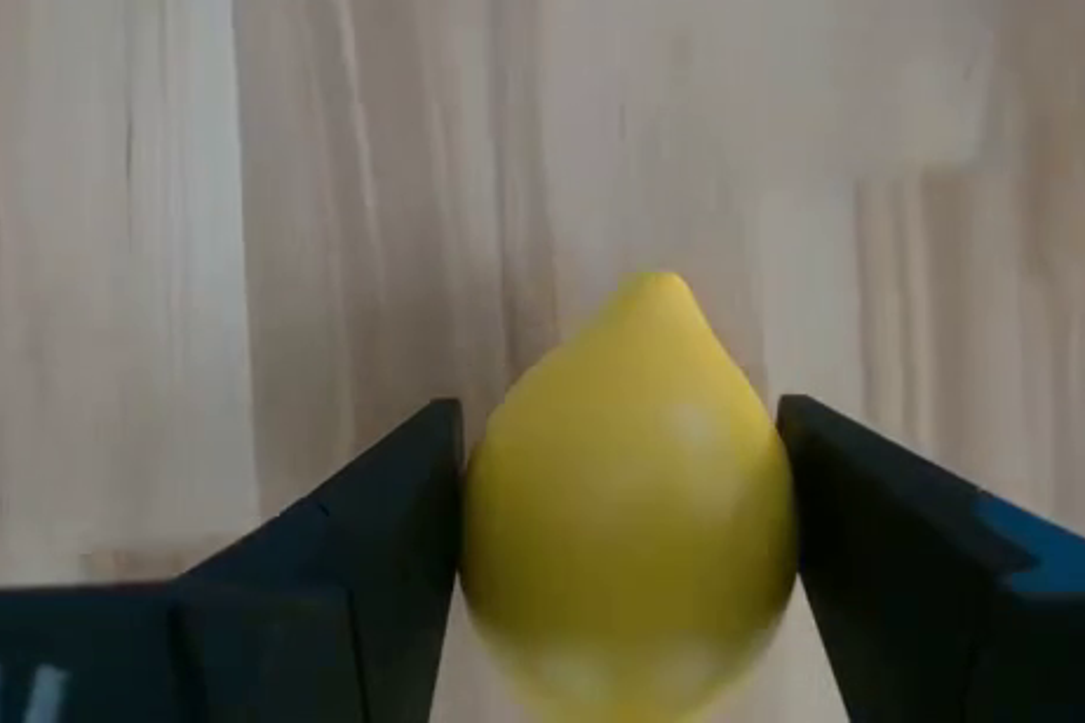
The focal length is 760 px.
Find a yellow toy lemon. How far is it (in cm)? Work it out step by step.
Position in the image: (628, 477)
Endpoints: (526, 372), (728, 680)
Size in the image = √((728 − 526)² + (680 − 372)²) = 368 px
Actual size ≈ 4.1 cm
Depth = focal length × actual size ÷ size in the image = 760 × 4.1 ÷ 368 = 8.5 cm
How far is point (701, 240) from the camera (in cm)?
13.0
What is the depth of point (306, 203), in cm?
13.1
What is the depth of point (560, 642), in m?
0.082
